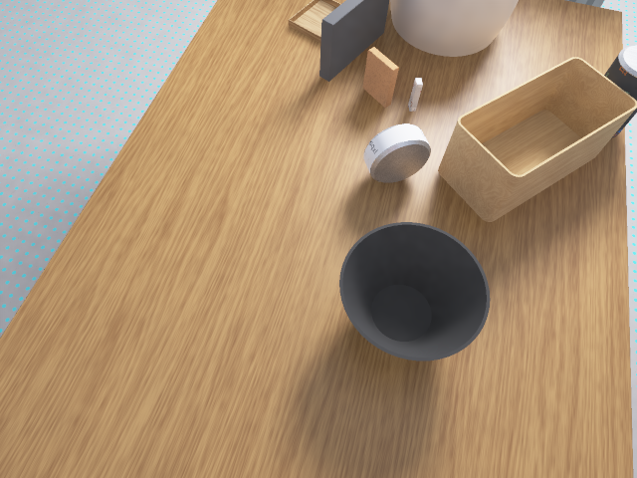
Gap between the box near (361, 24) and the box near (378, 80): 4.9 centimetres
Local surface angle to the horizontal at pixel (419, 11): 86°
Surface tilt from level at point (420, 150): 89°
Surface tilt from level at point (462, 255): 63°
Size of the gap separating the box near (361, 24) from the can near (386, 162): 17.9 centimetres
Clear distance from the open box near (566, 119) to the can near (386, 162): 2.3 centimetres
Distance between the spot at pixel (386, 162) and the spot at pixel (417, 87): 15.4 centimetres
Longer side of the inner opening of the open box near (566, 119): 22.1 centimetres
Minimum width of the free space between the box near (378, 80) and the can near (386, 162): 10.2 centimetres
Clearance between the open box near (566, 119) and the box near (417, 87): 10.1 centimetres
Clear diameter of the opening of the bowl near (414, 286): 15.2 centimetres
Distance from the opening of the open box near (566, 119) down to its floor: 9.8 centimetres
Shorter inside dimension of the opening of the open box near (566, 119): 10.5 centimetres
